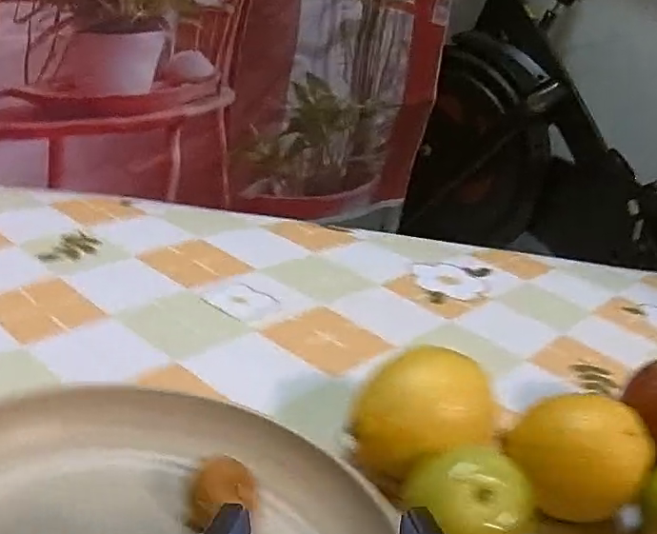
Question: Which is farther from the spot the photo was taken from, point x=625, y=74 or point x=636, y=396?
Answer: point x=625, y=74

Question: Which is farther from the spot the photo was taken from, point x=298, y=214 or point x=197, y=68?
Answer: point x=298, y=214

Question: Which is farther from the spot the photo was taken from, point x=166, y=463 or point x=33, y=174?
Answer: point x=33, y=174

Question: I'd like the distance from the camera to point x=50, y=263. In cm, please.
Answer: 42.0

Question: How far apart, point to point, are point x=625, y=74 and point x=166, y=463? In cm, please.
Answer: 150.3

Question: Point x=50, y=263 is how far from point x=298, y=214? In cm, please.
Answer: 85.9

